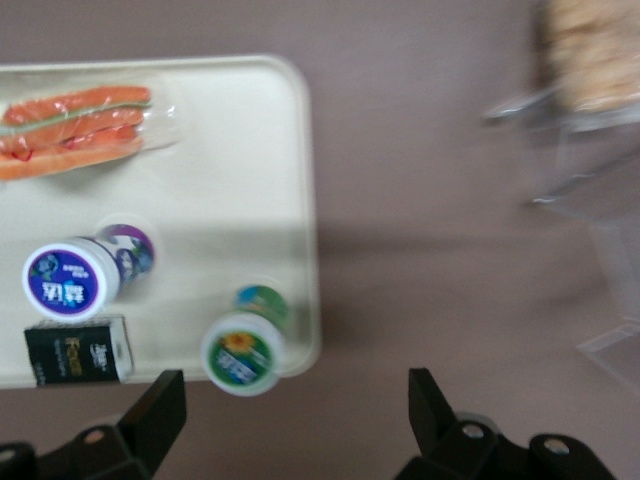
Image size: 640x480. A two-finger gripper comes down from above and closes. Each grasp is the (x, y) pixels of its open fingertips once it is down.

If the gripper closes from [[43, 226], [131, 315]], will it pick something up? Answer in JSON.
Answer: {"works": true}

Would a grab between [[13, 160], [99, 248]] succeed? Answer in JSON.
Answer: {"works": false, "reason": "finger_hits_object"}

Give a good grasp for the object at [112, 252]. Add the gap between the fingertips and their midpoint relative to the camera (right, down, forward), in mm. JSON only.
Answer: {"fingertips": [[60, 224], [119, 314]], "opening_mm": 77, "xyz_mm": [-170, 22, 278]}

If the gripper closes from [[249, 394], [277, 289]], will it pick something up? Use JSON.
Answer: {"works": true}

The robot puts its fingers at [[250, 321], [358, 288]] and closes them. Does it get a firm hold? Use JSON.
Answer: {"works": false, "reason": "finger_hits_object"}

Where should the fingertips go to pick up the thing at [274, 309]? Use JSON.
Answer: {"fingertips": [[199, 322], [295, 356]]}

